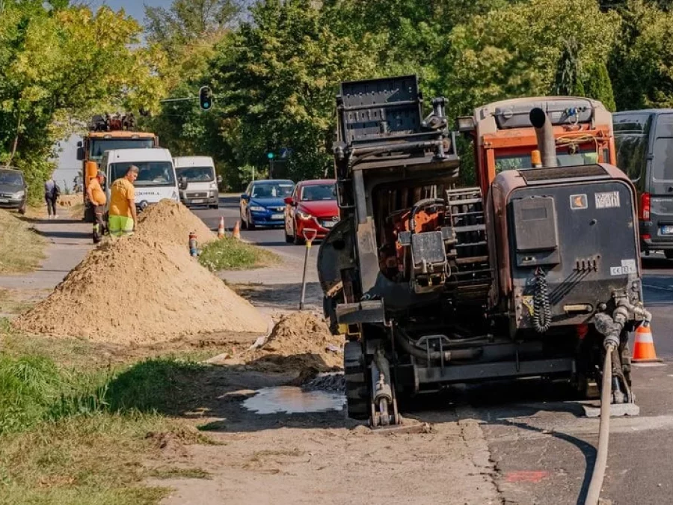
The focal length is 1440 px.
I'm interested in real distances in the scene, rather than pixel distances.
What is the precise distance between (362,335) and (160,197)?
1271 inches

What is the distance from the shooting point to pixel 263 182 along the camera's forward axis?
49.2 meters

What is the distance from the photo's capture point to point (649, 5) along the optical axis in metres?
75.6

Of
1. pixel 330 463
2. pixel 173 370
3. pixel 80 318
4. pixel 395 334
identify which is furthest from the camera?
pixel 80 318

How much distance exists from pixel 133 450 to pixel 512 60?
57913mm

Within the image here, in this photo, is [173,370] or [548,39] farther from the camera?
[548,39]

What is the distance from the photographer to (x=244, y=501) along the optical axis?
836cm

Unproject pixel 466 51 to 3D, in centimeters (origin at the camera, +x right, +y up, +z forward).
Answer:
(605, 939, 6717)

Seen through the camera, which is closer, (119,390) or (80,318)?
(119,390)

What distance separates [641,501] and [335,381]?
595 centimetres

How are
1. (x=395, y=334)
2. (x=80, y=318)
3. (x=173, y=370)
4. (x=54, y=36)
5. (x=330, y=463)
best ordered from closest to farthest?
1. (x=330, y=463)
2. (x=395, y=334)
3. (x=173, y=370)
4. (x=80, y=318)
5. (x=54, y=36)

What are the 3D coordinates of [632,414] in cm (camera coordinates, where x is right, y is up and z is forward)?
(221, -121, 1077)

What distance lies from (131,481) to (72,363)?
21.3ft

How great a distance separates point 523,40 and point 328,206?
102 feet

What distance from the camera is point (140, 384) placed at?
1300cm

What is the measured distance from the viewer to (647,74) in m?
61.1

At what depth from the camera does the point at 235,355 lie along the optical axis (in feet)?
51.9

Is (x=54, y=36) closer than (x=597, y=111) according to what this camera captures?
No

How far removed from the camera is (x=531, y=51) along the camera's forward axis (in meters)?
65.5

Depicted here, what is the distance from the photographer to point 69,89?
56.3 meters

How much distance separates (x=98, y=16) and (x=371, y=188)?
169ft

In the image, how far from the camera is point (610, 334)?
1048 cm

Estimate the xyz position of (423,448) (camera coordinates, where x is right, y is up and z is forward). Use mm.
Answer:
(607, -1366, 10036)
